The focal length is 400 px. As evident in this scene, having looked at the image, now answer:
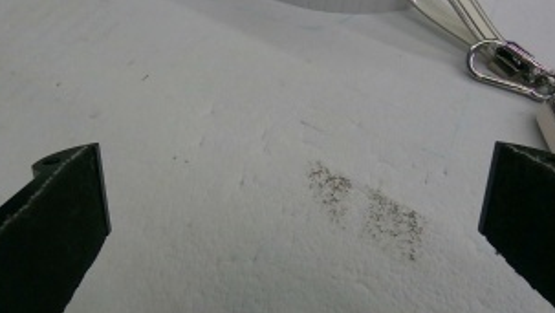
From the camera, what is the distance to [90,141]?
0.572 feet

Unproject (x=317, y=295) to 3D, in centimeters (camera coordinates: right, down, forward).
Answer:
(1.4, 4.9, 14.2)

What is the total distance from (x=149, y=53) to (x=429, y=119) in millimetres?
147

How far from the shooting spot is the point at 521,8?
25.0 cm

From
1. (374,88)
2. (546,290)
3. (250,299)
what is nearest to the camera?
(546,290)

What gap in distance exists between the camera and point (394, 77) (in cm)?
20.8

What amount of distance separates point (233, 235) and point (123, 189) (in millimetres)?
50

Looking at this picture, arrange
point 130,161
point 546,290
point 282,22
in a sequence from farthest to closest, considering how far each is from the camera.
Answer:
point 282,22 → point 130,161 → point 546,290

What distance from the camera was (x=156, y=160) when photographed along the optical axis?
171 millimetres

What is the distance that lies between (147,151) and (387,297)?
11.3 centimetres

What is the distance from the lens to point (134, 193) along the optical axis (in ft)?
0.528

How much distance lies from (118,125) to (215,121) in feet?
0.149

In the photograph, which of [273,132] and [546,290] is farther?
[273,132]

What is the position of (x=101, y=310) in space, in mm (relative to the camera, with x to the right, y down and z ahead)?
(-60, 53, 134)

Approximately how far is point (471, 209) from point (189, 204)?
11.3cm

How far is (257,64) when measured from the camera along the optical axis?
8.21 inches

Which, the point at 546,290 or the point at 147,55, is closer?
the point at 546,290

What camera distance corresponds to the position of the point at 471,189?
0.560 ft

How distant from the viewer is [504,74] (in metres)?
0.209

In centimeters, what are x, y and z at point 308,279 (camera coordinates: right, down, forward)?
(1.1, 4.4, 14.5)

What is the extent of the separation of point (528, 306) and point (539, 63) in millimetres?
138

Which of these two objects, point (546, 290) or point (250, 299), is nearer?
point (546, 290)

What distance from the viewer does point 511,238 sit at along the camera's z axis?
89mm
